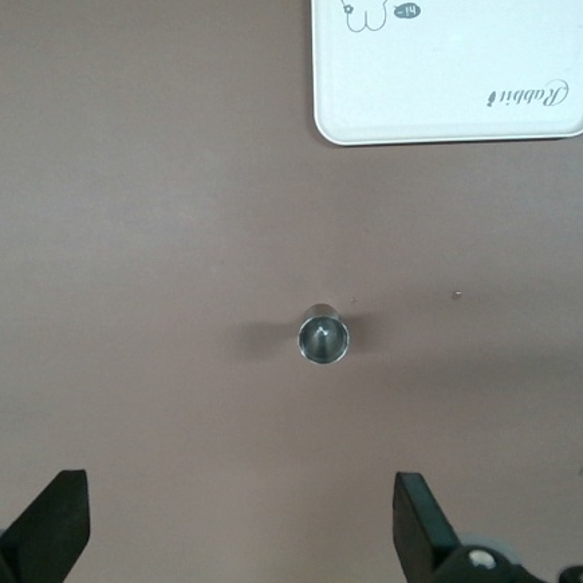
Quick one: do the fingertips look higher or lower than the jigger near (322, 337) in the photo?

lower

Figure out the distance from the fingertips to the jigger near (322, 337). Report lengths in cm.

about 37.4 centimeters

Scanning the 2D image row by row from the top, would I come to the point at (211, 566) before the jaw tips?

no

